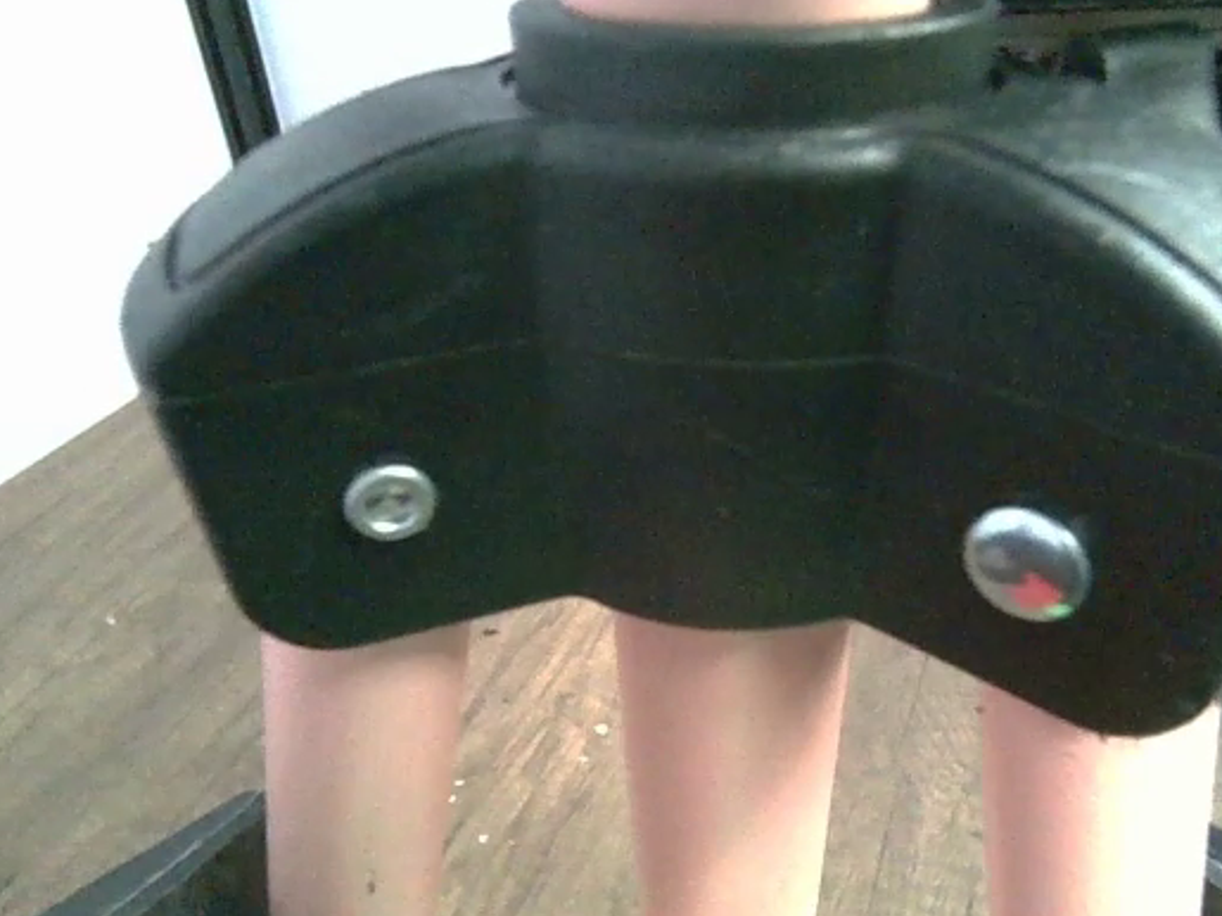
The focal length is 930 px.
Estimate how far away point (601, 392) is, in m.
0.06
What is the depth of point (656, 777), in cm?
7.7
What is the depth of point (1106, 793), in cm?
5.9
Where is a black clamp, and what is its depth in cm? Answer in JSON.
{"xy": [708, 326], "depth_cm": 5.4}
